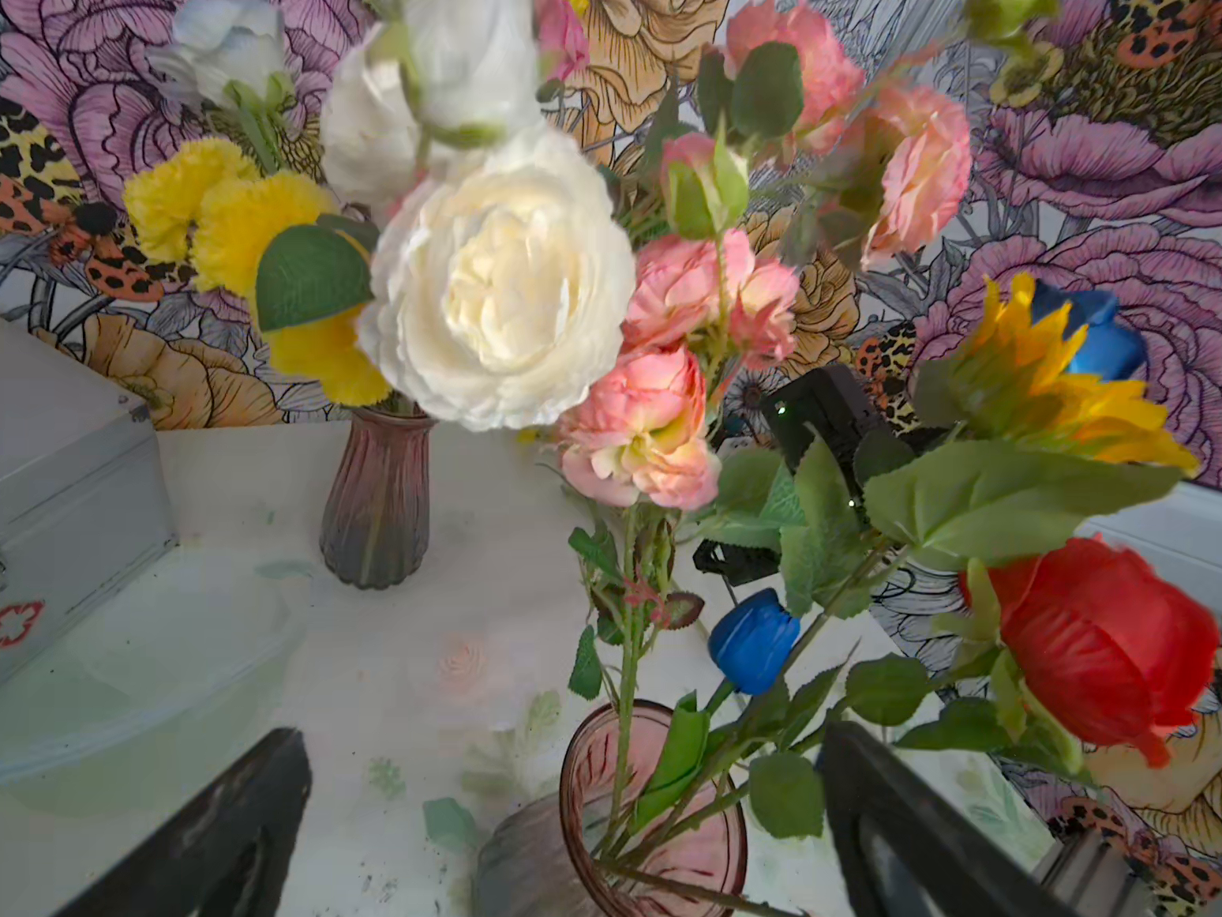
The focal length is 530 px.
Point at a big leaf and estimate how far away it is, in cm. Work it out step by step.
Position in the image: (313, 268)
Edges: (299, 225), (319, 319)
Size in the image = sqrt((319 - 299)^2 + (319 - 225)^2) = 96 px
Physical size: about 3.2 cm
Distance = focal length * physical size / size in the image = 530 * 3.2 / 96 = 17.7 cm
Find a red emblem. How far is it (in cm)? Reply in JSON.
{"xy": [13, 620], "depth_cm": 36.3}
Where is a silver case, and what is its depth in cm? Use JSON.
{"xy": [24, 471], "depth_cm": 32.8}
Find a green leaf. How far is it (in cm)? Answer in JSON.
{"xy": [782, 778], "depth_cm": 23.2}
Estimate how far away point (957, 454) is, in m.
0.188
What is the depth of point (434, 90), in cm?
9.6
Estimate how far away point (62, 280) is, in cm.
44.2
